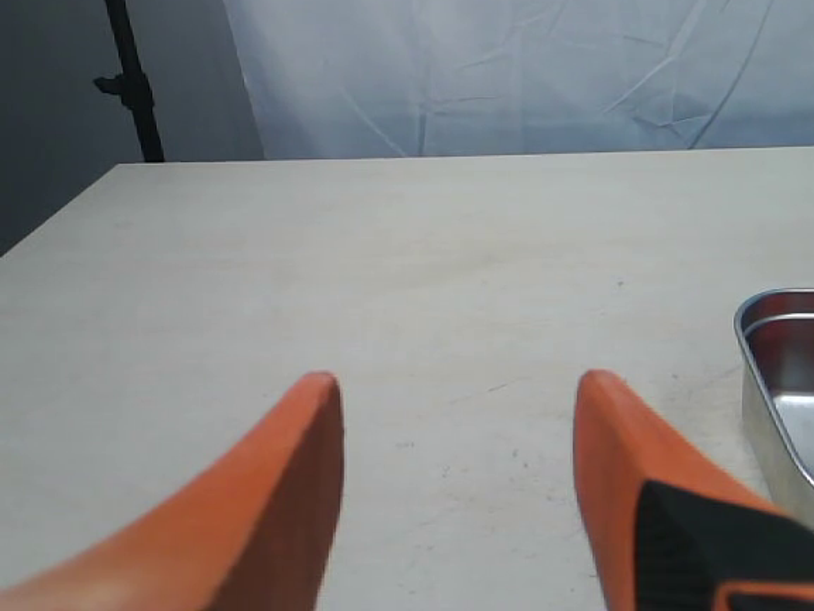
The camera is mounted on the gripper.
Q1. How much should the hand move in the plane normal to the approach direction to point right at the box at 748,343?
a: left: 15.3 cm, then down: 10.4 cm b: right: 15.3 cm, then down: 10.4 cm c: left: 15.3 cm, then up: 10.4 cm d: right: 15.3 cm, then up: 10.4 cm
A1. b

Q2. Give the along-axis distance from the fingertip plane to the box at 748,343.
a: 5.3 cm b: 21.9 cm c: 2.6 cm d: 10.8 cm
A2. b

